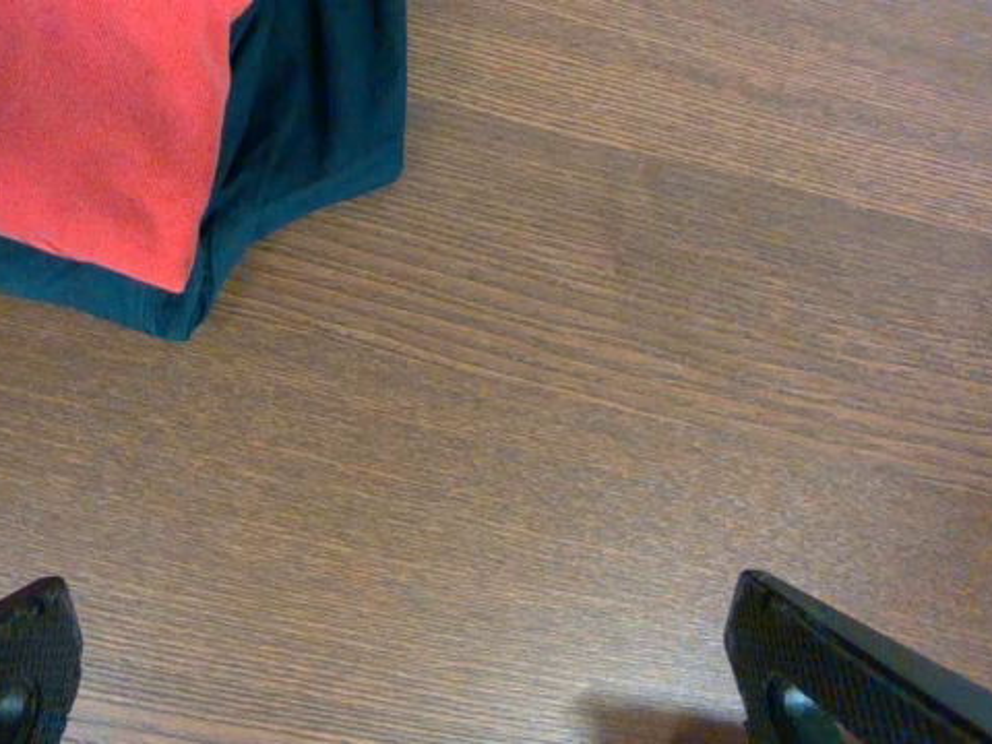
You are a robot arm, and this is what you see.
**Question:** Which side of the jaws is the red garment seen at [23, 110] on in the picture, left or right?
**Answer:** left

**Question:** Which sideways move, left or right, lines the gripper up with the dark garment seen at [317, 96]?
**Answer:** left

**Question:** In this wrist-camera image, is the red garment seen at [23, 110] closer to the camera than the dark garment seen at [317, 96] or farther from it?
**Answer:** closer

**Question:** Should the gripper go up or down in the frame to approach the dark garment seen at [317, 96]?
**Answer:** up

